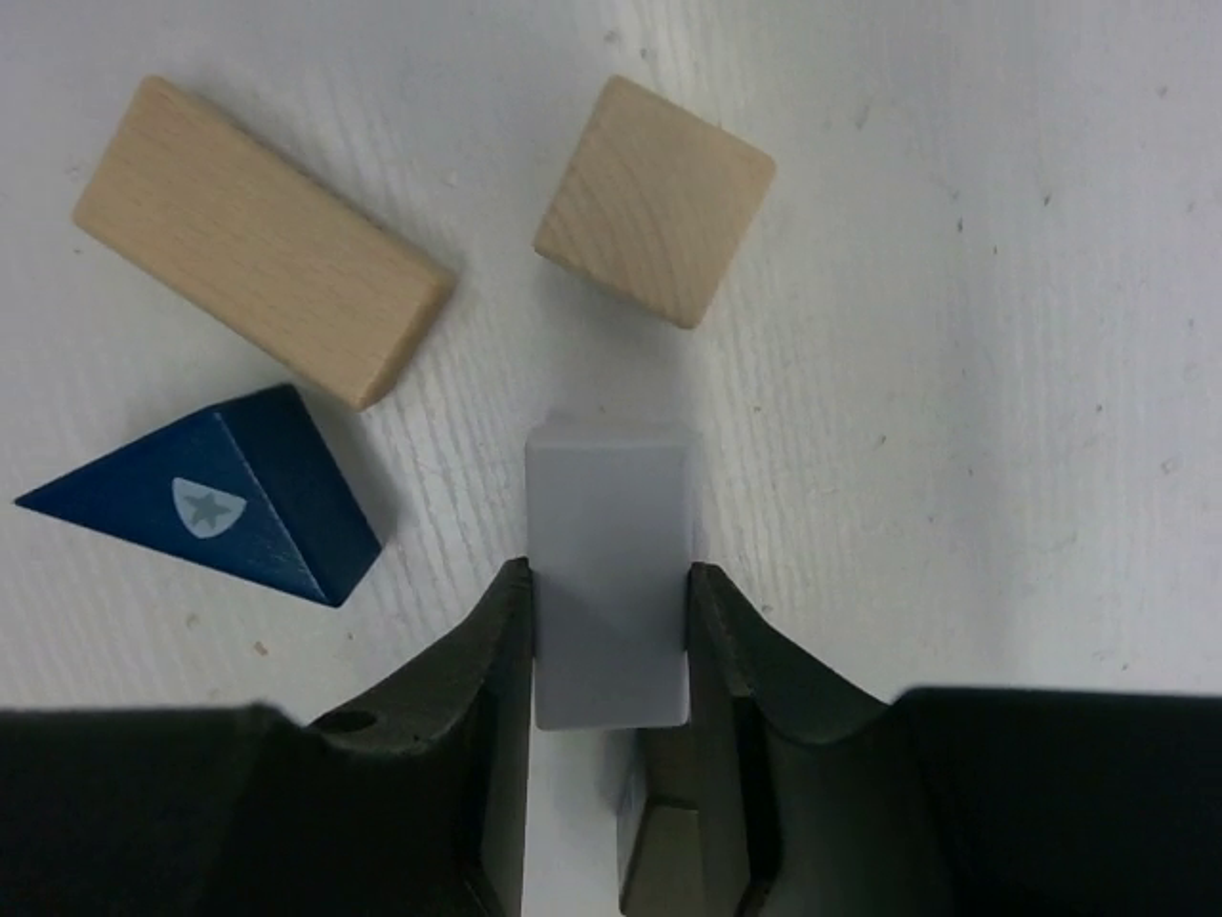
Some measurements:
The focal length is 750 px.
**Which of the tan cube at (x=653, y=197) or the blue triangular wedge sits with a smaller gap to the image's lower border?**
The blue triangular wedge

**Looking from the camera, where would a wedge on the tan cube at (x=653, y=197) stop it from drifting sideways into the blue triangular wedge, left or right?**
Left

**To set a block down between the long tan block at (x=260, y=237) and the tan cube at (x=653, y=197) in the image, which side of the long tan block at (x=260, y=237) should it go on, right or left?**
Right

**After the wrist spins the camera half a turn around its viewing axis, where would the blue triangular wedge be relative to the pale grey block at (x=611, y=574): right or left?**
Right

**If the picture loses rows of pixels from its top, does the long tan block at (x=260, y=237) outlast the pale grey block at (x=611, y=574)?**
No

